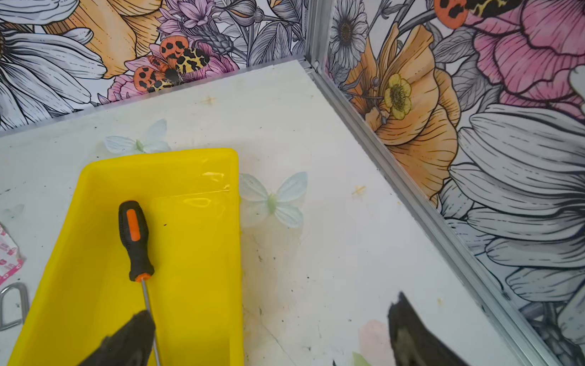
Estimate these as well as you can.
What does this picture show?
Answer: A gripper's view of a white surface with butterfly designs, holding a yellow tray with a screwdriver in it, in front of walls covered in a bold floral pattern.
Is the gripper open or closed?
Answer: The gripper is open.
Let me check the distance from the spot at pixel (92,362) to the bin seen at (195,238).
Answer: 0.241 meters
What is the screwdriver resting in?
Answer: A yellow tray
